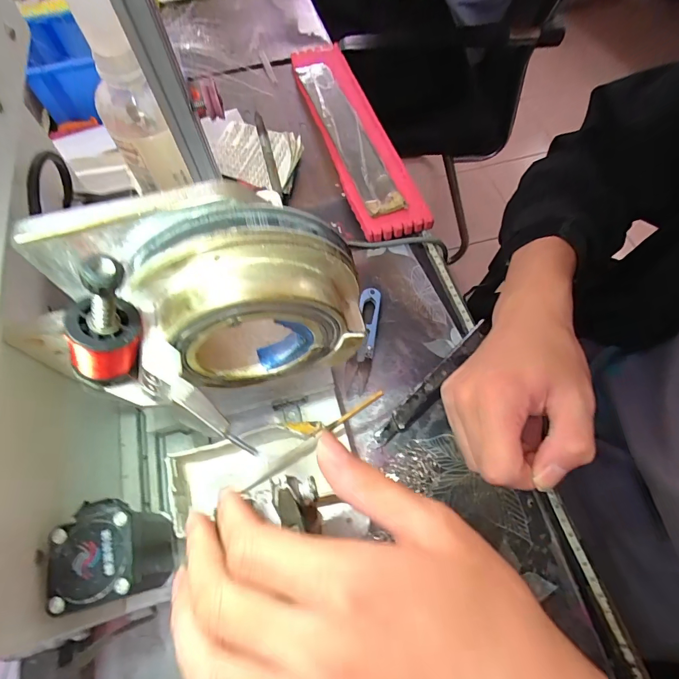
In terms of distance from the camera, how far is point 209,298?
6.64 inches

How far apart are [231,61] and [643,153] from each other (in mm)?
500

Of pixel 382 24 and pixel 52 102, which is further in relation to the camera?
pixel 382 24

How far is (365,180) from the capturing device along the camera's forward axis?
1.429 feet

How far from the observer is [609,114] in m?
0.333

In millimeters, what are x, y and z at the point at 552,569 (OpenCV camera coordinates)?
(155, 167, 288)

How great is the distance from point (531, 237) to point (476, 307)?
27.8 cm

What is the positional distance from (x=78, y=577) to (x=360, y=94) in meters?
0.542

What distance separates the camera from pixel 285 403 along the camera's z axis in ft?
1.036

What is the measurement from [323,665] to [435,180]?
142.3 centimetres

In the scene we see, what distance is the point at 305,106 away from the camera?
50.6 cm

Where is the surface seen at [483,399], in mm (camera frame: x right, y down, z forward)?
(79, 33, 220)

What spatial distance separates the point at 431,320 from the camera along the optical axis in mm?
377

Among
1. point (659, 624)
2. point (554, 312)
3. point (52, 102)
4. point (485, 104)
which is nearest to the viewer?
point (554, 312)

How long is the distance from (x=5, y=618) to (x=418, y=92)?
87.7cm

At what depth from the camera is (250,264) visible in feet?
0.565

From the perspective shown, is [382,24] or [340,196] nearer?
[340,196]

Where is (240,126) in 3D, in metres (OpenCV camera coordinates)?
(-0.115, -0.247, 0.461)

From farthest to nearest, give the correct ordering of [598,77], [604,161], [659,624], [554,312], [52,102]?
[598,77]
[52,102]
[659,624]
[604,161]
[554,312]

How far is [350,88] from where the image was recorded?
0.505 meters

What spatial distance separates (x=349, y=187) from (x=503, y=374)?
28.8 cm

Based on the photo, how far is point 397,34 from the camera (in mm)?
649

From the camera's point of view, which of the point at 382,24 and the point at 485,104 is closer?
the point at 382,24
